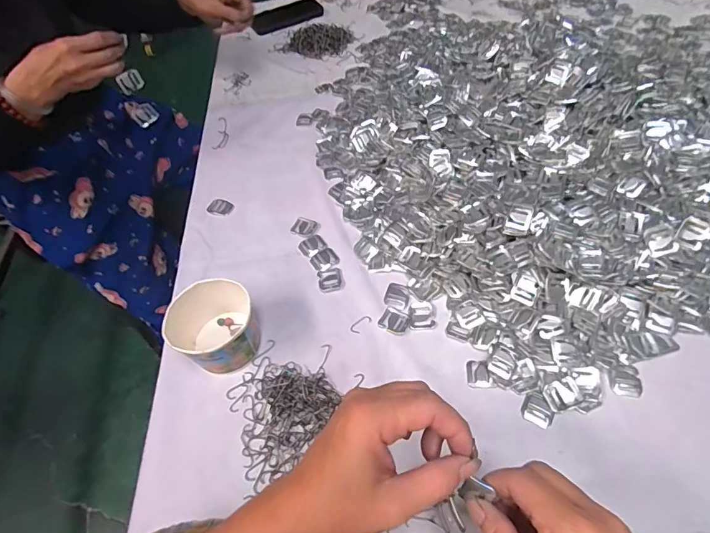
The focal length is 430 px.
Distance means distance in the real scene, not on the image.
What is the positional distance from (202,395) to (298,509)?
284 mm

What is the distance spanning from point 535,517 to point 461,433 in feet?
0.18

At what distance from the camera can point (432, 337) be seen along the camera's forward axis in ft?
1.65

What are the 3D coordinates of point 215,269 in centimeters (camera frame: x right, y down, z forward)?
(-19.3, 0.5, 59.4)

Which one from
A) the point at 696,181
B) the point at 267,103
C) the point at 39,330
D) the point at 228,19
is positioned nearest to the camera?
the point at 696,181

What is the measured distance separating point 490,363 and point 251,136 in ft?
1.87

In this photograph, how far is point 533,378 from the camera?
0.46 meters

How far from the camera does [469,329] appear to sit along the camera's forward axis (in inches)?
19.70

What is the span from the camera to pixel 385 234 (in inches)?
22.51

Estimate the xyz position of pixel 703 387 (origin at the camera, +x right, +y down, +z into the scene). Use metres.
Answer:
(0.367, 0.128, 0.442)

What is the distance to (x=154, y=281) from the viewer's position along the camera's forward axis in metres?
0.92

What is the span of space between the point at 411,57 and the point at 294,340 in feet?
2.01

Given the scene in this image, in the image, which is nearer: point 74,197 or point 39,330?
point 74,197

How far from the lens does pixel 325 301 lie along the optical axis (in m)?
0.54

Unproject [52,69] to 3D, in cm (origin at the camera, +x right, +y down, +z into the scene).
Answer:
(-39.2, -25.6, 55.8)

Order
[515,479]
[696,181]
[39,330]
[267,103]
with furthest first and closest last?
[39,330] → [267,103] → [696,181] → [515,479]

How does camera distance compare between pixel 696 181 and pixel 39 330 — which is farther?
pixel 39 330

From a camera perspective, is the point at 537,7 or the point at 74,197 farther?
the point at 537,7

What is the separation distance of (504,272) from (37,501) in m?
1.40

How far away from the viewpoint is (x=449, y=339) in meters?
0.50

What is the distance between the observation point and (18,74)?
1.821ft

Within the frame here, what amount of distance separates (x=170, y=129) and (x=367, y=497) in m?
0.91

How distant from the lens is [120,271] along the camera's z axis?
0.88 metres
